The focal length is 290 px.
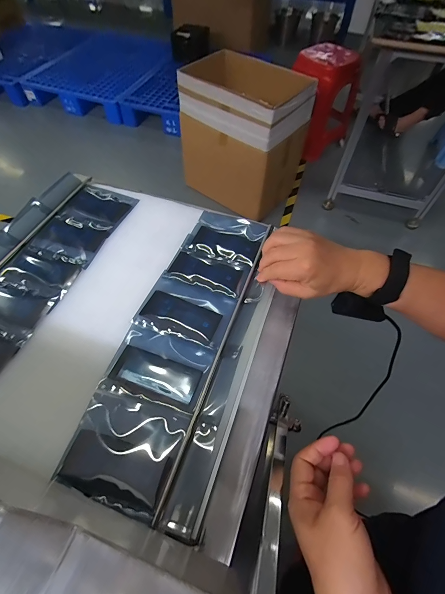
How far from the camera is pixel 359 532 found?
0.717 ft

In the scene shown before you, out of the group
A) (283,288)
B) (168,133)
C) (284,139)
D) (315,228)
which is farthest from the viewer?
(168,133)

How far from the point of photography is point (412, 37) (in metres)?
1.00

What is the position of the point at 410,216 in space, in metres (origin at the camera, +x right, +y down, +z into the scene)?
(0.962, -0.413, 1.505)

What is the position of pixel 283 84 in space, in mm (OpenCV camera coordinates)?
(285, -989, 1367)

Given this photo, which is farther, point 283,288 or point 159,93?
point 159,93

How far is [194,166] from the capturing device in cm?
147.5

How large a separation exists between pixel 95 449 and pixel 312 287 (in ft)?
0.99

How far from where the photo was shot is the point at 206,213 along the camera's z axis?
487 millimetres

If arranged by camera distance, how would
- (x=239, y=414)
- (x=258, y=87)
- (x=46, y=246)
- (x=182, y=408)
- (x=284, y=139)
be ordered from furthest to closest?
(x=258, y=87)
(x=284, y=139)
(x=46, y=246)
(x=239, y=414)
(x=182, y=408)

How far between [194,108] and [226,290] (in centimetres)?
119.3

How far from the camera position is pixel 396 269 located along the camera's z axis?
362mm

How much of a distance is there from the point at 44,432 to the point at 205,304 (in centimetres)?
22.4

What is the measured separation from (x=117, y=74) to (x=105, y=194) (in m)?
2.01

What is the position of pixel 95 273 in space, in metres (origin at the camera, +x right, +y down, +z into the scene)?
(-0.181, -0.033, 0.417)

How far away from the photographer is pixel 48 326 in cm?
37.4

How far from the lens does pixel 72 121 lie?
206.9cm

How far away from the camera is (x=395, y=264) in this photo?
363 millimetres

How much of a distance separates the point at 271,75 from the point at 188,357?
1.50 metres

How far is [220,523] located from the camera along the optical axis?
11.66 inches

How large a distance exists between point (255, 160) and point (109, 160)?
1552 millimetres

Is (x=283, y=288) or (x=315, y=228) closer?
(x=283, y=288)

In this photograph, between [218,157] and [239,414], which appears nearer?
[239,414]
